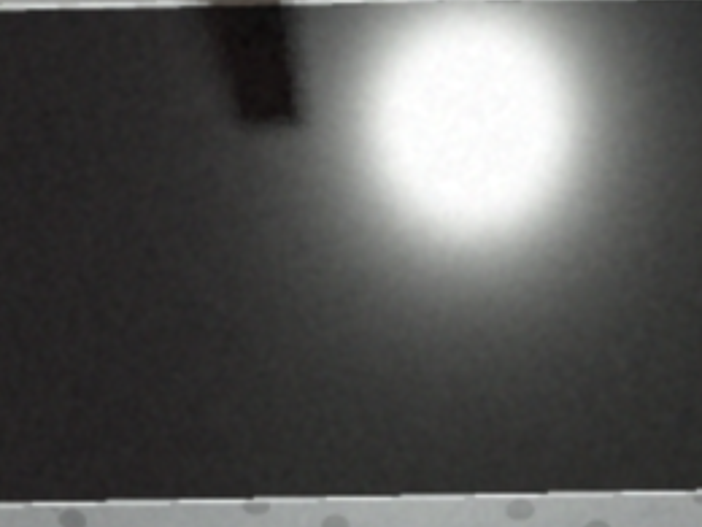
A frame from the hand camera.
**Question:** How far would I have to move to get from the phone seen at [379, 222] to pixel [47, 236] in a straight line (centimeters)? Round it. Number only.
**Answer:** 4

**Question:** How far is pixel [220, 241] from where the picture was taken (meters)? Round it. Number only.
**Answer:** 0.15

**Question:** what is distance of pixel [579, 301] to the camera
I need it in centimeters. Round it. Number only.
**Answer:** 15

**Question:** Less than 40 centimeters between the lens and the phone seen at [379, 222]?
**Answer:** yep

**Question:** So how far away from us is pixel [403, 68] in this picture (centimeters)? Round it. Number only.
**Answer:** 14

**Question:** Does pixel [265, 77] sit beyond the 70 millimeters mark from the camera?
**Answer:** yep

